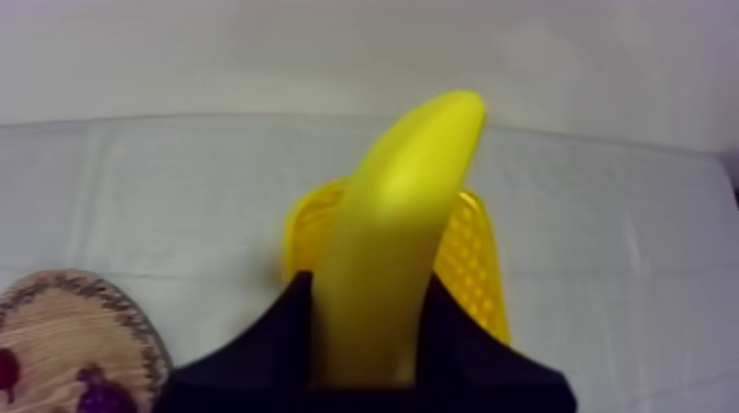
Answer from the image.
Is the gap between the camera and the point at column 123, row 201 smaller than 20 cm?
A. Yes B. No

B.

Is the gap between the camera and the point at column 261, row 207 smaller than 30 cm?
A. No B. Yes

A.

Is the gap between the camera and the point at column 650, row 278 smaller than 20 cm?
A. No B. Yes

A.

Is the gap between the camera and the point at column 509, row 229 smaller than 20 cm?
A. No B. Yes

A.

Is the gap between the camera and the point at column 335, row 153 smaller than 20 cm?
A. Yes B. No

B.

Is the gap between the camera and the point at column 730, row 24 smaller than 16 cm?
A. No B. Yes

A.

